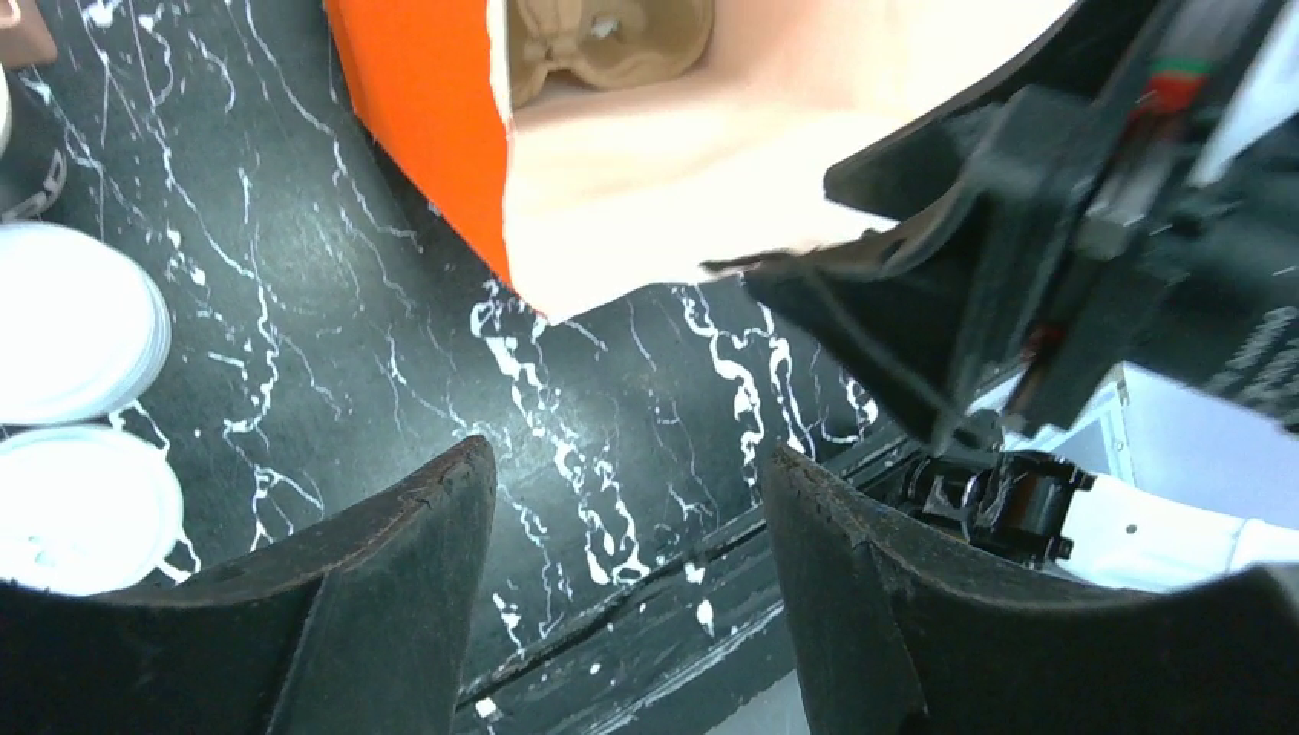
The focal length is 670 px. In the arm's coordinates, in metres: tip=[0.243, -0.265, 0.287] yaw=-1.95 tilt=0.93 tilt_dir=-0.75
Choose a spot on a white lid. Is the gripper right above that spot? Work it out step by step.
White lid: at (78, 320)
Where the gripper would land: (431, 387)
Gap right in the image ≈ -0.158 m
Gap up in the image ≈ 0.035 m
Image right, in the arm's axes = (cos(yaw), sin(yaw)) = (cos(-1.95), sin(-1.95)) = (-0.370, -0.929)
Image up, in the arm's axes = (-sin(yaw), cos(yaw)) = (0.929, -0.370)
Move = gap right · image right + gap up · image up = -0.158 · (-0.370, -0.929) + 0.035 · (0.929, -0.370) = (0.091, 0.134) m
Target = tip + move = (0.243, -0.265) + (0.091, 0.134) = (0.334, -0.131) m
Length of the move = √(0.091² + 0.134²) = 0.162 m
Lined up (within 0.02 m)? 0.162 ≥ 0.02, so no
